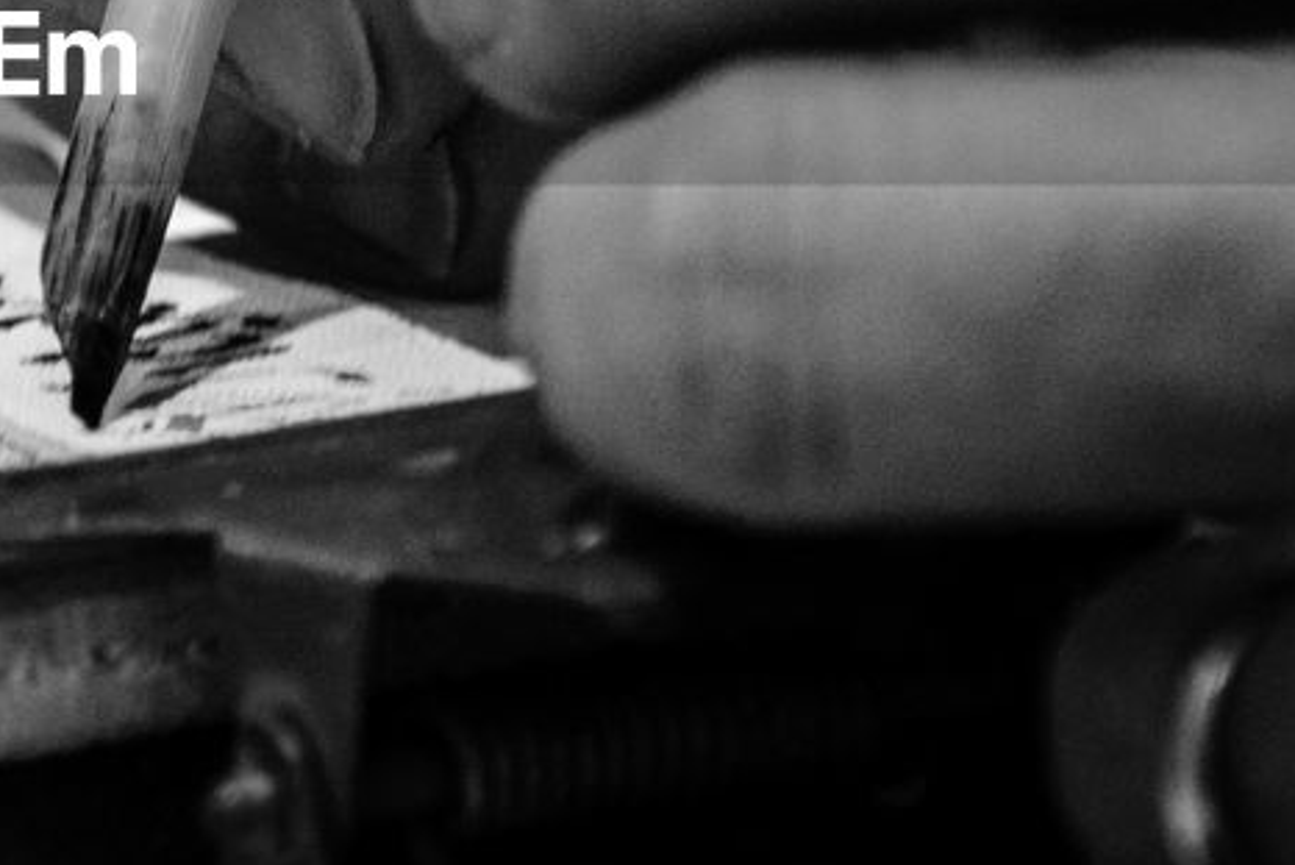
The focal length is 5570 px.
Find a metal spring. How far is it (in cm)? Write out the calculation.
Position in the image: (660, 741)
Endpoints: (440, 763), (982, 699)
Size in the image = √((982 - 440)² + (763 - 699)²) = 546 px
True size ≈ 2.7 cm
Depth = focal length × true size / size in the image = 5570 × 2.7 / 546 = 27.5 cm
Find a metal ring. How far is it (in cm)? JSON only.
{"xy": [1204, 744], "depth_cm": 25.1}
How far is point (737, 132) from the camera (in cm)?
24.4
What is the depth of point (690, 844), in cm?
27.9
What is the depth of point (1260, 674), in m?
0.247
